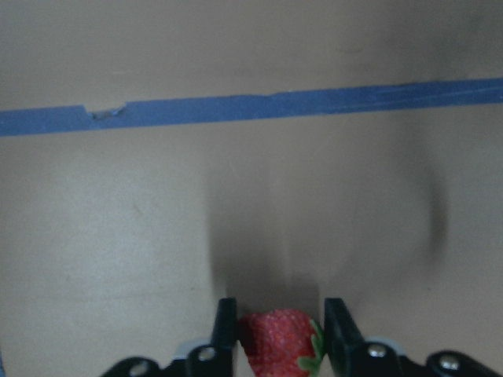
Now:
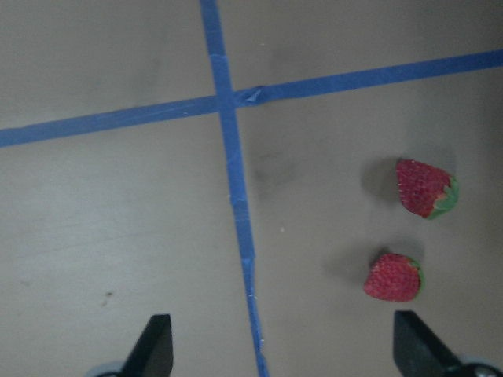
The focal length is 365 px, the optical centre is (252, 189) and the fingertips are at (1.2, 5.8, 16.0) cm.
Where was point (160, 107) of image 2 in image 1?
[468, 85]
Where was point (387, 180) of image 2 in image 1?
out of view
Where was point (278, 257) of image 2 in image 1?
out of view
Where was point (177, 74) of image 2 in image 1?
[500, 40]
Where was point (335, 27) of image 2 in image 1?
out of view
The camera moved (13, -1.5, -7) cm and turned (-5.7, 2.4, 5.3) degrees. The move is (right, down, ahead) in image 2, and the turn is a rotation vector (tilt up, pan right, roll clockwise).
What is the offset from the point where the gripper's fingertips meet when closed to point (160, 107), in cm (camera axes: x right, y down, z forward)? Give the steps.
In image 1: (468, 85)
Lens distortion: small
Corrected for the turn = (468, 85) rotated by (5.7, -2.4, -5.3) degrees = (443, 28)
Parallax in x = 443 - 160 = 283 px
Pixels from centre = 443 - 252 = 191 px
Depth = (focal length * move right - pixels from centre * move ahead) / parallax = (365 * 13 - 191 * (-7)) / 283 = (4745 - (-1337)) / 283 = 6082 / 283 = 21.5 cm
Right of the camera = (x - centre x) * depth / focal length = (160 - 252) * 21.5 / 365 = -5.4 cm
Down from the camera = (y - centre y) * depth / focal length = (107 - 189) * 21.5 / 365 = -4.8 cm
From the fingertips = (right, down, depth) - fingertips = (-5.4, -4.8, 21.5) - (1.2, 5.8, 16.0) = (-6.6, -10.6, 5.5) cm
Would the fingertips close on that exact spot? no
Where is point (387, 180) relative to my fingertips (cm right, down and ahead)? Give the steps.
In image 1: out of view, so can't triangulate
Depth by eye ~ 23.6 cm
Right of the camera = (x - centre x) * depth / focal length = (387 - 252) * 23.6 / 365 = 8.7 cm
Down from the camera = (y - centre y) * depth / focal length = (180 - 189) * 23.6 / 365 = -0.6 cm
From the fingertips = (right, down, depth) - fingertips = (8.7, -0.6, 23.6) - (1.2, 5.8, 16.0) = (7.5, -6.4, 7.6) cm
Would the fingertips close on that exact spot? no
